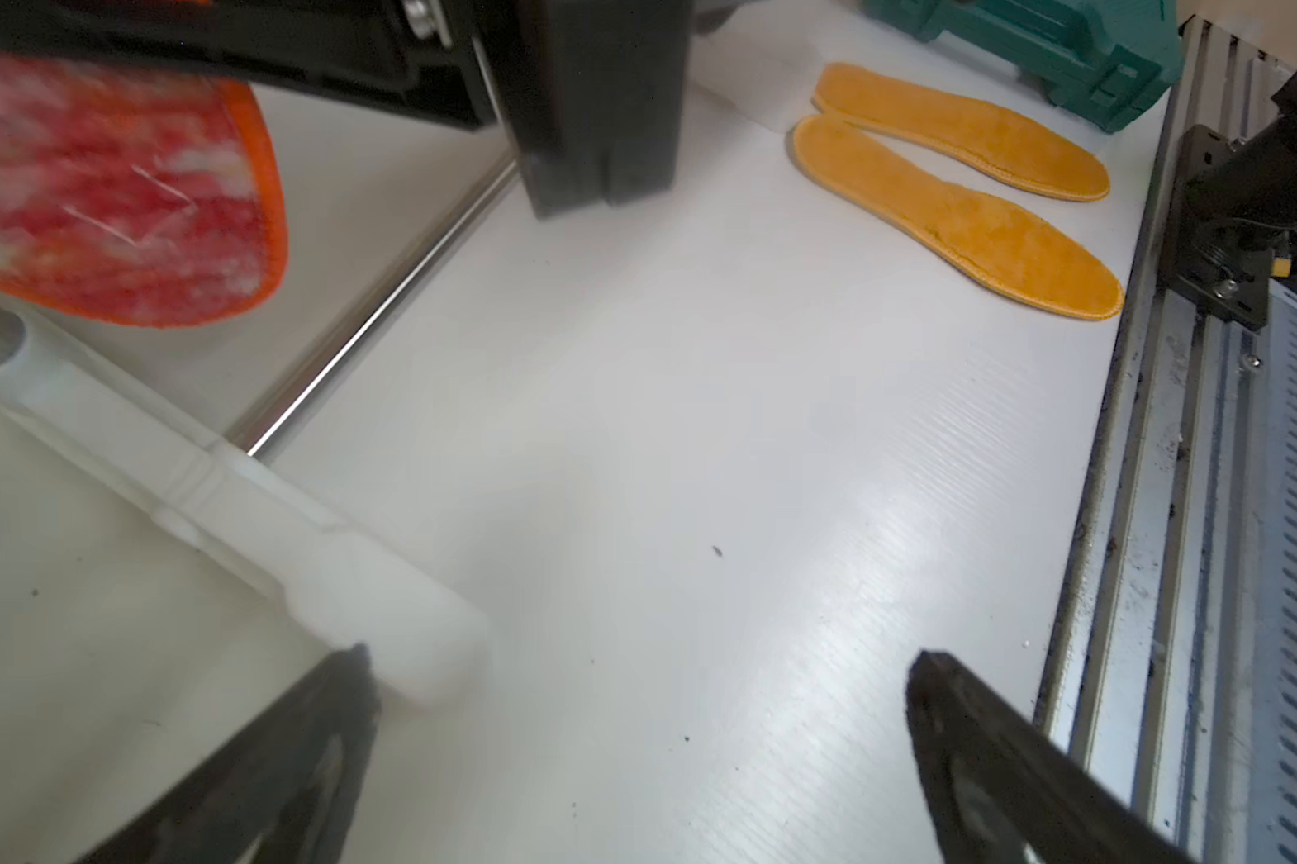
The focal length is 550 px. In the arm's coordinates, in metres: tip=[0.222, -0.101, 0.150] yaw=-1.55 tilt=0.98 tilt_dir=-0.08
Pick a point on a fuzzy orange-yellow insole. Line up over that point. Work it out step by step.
Fuzzy orange-yellow insole: at (977, 230)
Spot straight below the gripper: (590, 684)
Error right in the image ~ 0.244 m
Error up in the image ~ 0.246 m
Image right, in the arm's axes = (cos(yaw), sin(yaw)) = (cos(-1.55), sin(-1.55)) = (0.021, -1.000)
Image up, in the arm's axes = (-sin(yaw), cos(yaw)) = (1.000, 0.021)
Move = error right * image right + error up * image up = 0.244 * (0.021, -1.000) + 0.246 * (1.000, 0.021) = (0.251, -0.239) m
Target = tip + move = (0.222, -0.101) + (0.251, -0.239) = (0.473, -0.340) m
Length of the move = sqrt(0.251**2 + (-0.239)**2) = 0.347 m
Lined up to begin with (within 0.02 m)? 0.347 >= 0.02, so no
